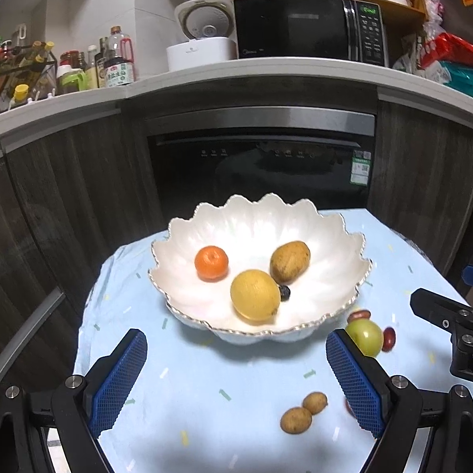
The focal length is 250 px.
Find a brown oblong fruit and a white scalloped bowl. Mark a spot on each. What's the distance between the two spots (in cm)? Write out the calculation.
Brown oblong fruit: pixel (290, 261), depth: about 32.3 cm
White scalloped bowl: pixel (335, 248), depth: about 34.5 cm
Difference in the image plane: about 7.8 cm
Depth difference = 34.5 - 32.3 = 2.2 cm
Straight-line distance = sqrt(difference in the image plane^2 + depth difference^2) = sqrt(7.8^2 + 2.2^2) = 8.1 cm
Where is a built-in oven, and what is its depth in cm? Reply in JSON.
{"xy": [263, 168], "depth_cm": 57.2}
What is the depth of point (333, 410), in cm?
19.4
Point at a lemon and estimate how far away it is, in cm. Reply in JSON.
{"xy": [254, 294], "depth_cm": 26.0}
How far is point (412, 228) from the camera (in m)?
0.53
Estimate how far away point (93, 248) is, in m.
0.54
